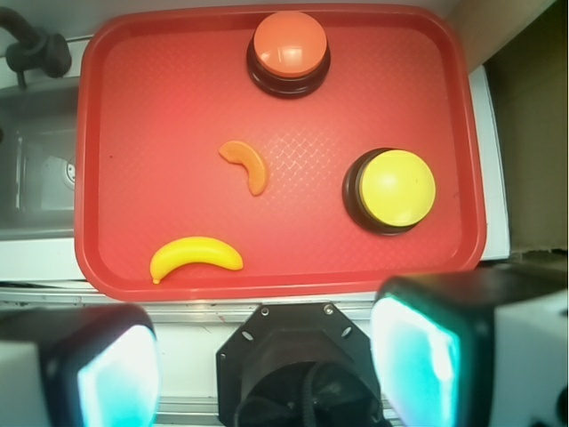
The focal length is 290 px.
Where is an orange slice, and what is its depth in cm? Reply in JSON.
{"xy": [246, 165], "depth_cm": 29.5}
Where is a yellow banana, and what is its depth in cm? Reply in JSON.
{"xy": [196, 257], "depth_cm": 27.7}
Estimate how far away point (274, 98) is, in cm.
30.8
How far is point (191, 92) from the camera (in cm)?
30.7
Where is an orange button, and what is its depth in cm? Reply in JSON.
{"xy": [288, 44], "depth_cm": 27.2}
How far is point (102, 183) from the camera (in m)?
0.299
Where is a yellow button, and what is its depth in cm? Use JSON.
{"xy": [396, 187], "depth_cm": 26.6}
